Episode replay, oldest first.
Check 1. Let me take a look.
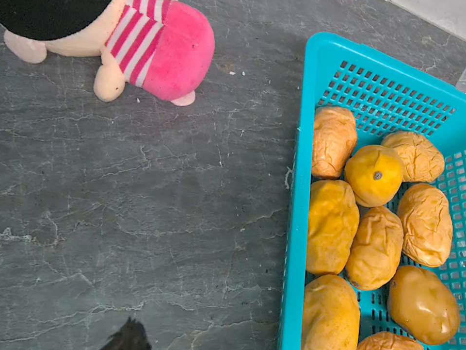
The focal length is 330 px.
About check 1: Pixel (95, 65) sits 0.36 m from the camera.
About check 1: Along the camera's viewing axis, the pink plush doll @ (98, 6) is 0.31 m out.
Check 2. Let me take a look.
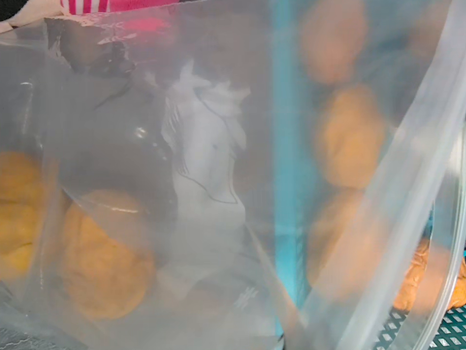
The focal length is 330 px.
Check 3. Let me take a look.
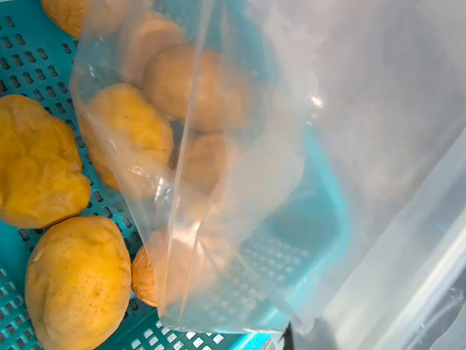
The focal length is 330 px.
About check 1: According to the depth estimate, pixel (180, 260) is 0.31 m from the camera.
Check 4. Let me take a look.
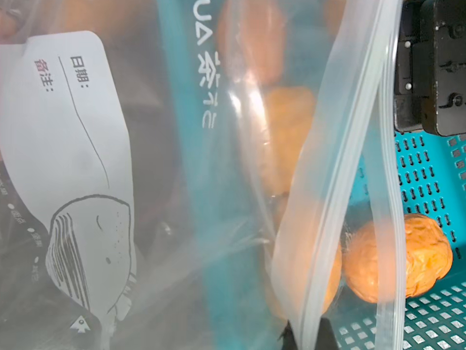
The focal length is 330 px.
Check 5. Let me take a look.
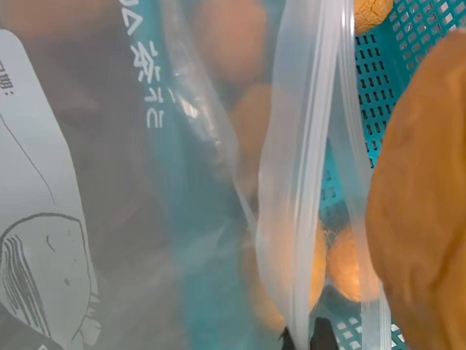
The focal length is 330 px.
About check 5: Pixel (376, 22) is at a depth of 0.28 m.
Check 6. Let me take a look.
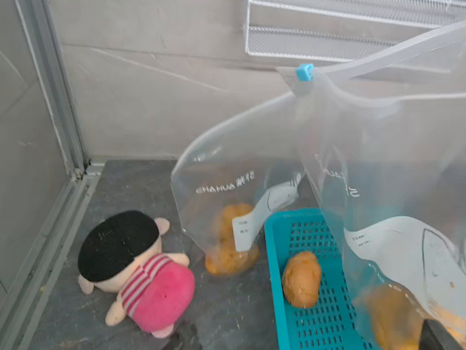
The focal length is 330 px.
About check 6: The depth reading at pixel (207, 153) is 0.37 m.
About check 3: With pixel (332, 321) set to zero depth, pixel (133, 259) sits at 0.25 m.
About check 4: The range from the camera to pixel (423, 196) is 0.28 m.
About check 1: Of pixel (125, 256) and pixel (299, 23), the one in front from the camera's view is pixel (125, 256).
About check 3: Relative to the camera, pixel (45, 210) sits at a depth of 0.27 m.
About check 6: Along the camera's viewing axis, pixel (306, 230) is 0.55 m out.
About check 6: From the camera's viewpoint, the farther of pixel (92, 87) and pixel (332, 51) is pixel (92, 87).
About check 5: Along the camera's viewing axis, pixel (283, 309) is 0.09 m out.
